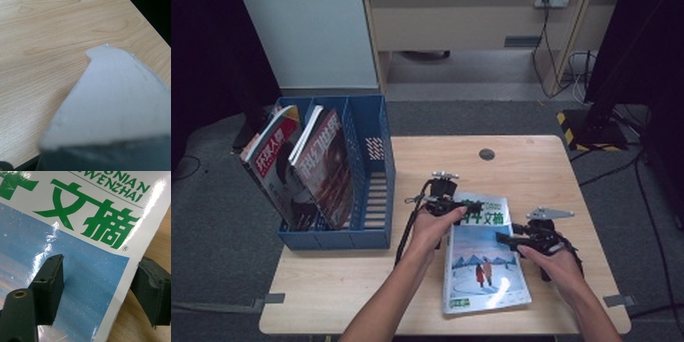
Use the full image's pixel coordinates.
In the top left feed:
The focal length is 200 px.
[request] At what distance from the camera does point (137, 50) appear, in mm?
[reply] 323 millimeters
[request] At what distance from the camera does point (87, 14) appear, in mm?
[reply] 306 millimeters
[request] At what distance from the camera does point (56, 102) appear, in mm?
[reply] 204 millimeters
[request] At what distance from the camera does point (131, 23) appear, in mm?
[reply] 358 millimeters
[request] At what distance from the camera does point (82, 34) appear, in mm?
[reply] 278 millimeters
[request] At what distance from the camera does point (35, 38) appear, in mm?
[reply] 234 millimeters
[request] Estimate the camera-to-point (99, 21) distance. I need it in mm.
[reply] 313 millimeters
